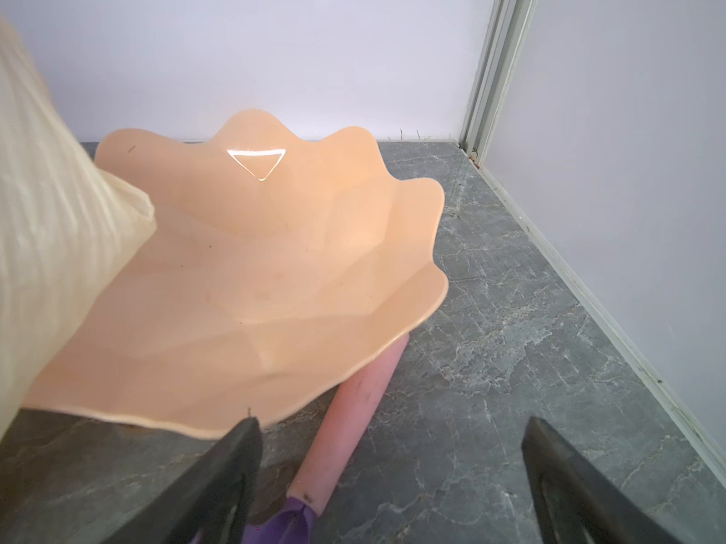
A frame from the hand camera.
- the spot at pixel [301, 329] depth: 19.6 cm
- the spot at pixel [486, 498]-to-spot at pixel [690, 191] depth gap: 3.3 cm
- the spot at pixel [543, 195] vs the spot at pixel [269, 479] nearer: the spot at pixel [269, 479]
- nearer to lens (the spot at pixel [336, 467] / the spot at pixel [601, 506]): the spot at pixel [601, 506]
- point-to-point distance the spot at pixel [486, 498]–the spot at pixel [336, 467]: 8.1 cm
